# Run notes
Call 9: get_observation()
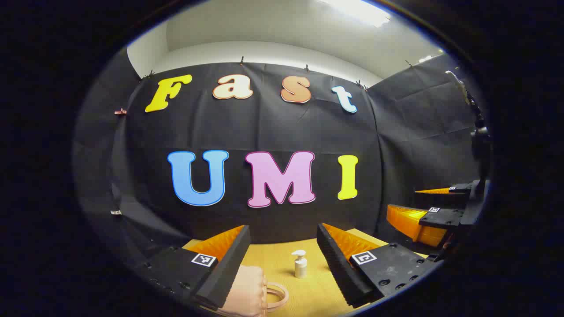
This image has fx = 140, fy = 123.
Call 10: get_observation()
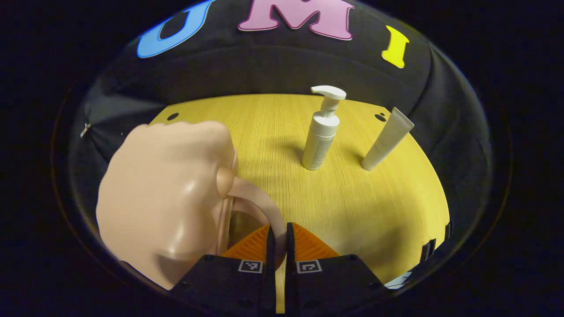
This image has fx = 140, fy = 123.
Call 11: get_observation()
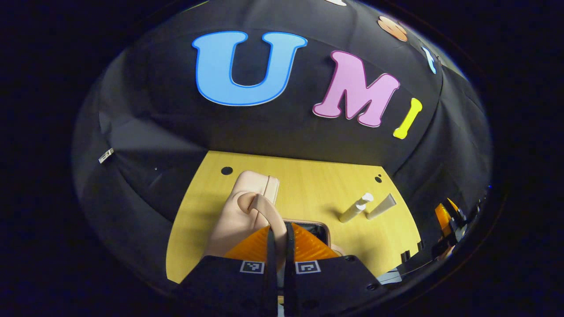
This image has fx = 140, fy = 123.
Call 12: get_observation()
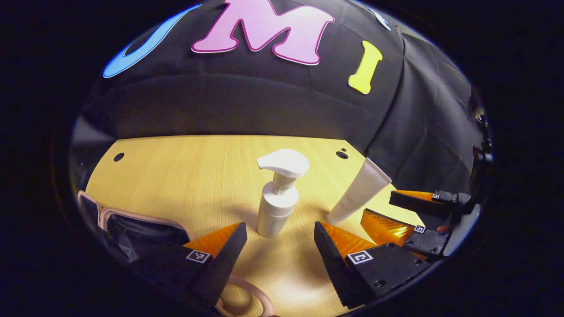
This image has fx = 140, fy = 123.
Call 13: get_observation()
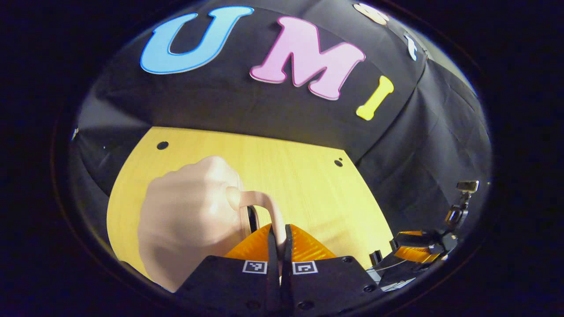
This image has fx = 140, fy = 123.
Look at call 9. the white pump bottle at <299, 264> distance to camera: 375 mm.
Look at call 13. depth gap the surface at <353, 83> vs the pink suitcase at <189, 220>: 295 mm.
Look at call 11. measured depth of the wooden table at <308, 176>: 653 mm.
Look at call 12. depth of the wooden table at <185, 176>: 305 mm.
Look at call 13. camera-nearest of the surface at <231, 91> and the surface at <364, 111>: The surface at <231, 91>.
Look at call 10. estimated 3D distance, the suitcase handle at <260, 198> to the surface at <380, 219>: 256 mm.
